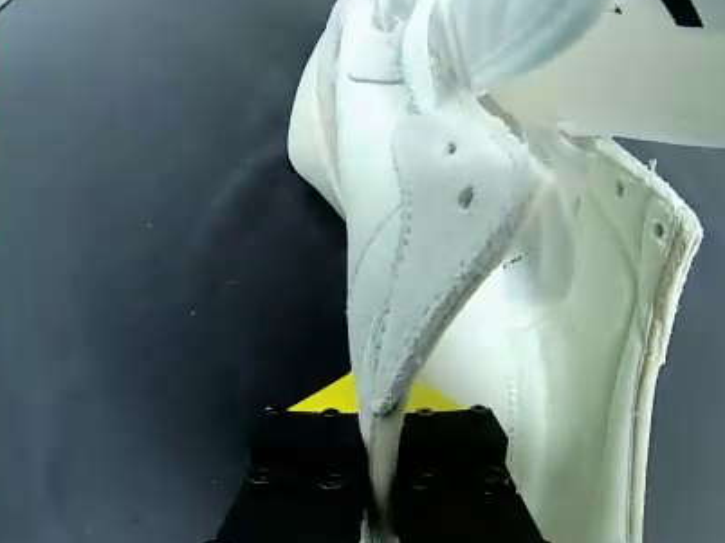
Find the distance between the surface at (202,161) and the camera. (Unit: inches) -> 8.9 inches
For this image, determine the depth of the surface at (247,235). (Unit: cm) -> 21.4 centimeters
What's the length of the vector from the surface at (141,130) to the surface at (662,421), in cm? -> 42.3 centimeters
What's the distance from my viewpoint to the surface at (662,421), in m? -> 0.185 meters
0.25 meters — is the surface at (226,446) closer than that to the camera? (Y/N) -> Y
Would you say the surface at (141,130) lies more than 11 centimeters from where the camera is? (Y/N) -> Y
